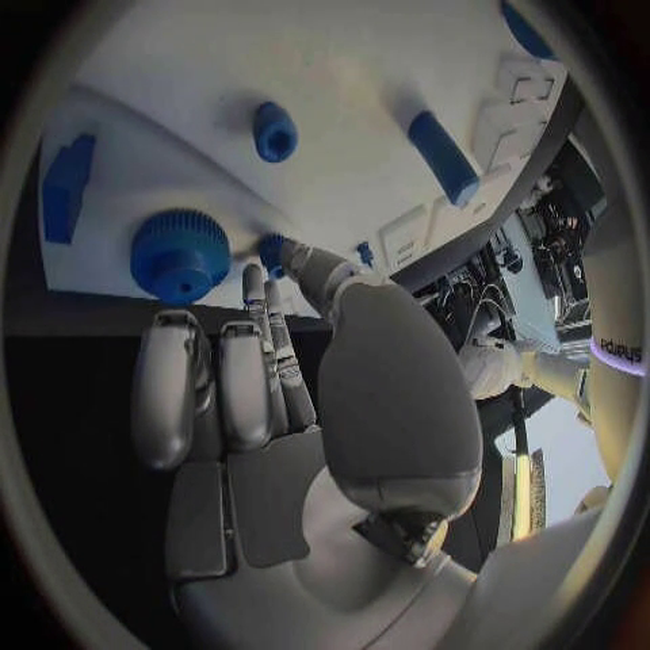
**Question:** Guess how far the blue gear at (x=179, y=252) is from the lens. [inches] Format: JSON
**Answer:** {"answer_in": 3.0}

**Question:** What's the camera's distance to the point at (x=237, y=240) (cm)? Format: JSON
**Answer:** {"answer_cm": 11.1}

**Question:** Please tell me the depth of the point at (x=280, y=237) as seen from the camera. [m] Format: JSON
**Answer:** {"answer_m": 0.122}

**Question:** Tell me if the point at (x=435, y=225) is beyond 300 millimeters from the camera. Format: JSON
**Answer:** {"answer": false}

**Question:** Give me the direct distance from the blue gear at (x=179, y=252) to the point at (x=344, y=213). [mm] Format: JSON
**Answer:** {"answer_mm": 113}

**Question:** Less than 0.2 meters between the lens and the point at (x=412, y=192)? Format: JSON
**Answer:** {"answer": true}

